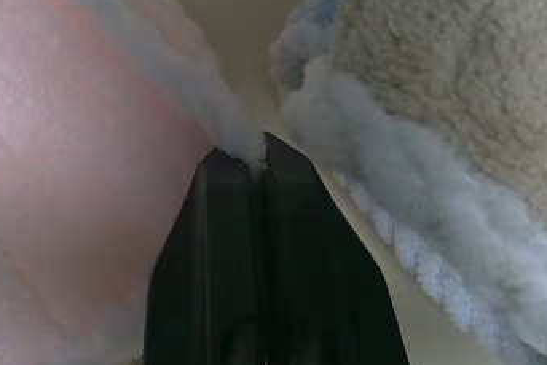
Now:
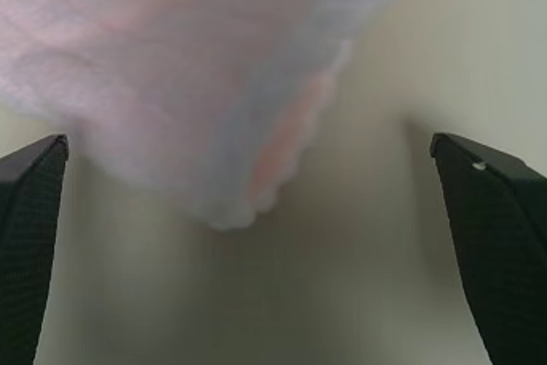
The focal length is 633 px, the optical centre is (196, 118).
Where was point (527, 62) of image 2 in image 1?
hidden
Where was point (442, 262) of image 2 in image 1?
out of view
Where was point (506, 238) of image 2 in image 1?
on the gripper
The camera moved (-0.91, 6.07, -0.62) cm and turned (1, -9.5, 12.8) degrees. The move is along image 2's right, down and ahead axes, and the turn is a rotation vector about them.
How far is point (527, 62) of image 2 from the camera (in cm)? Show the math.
In image 1: hidden, so can't triangulate
Depth ≈ 14.8 cm
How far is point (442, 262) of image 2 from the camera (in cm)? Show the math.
In image 1: out of view, so can't triangulate
Depth ≈ 14.0 cm
